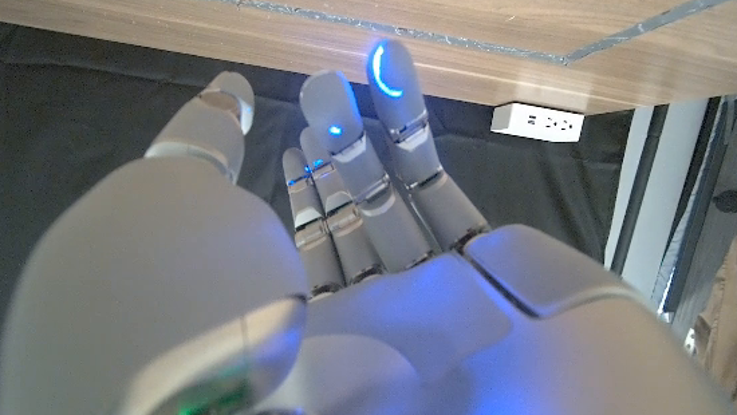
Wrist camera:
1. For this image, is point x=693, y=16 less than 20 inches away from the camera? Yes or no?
Yes
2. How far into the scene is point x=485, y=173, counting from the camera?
Looks like 24.2 inches.
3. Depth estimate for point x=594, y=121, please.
It's roughly 22.5 inches from the lens.
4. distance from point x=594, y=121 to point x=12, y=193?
~41.8 inches
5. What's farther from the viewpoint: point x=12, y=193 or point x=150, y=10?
That would be point x=12, y=193.
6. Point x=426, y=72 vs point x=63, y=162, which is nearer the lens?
It's point x=426, y=72.
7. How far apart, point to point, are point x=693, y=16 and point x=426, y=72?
About 10.7 inches.
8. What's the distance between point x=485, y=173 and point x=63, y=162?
Estimated: 30.9 inches.
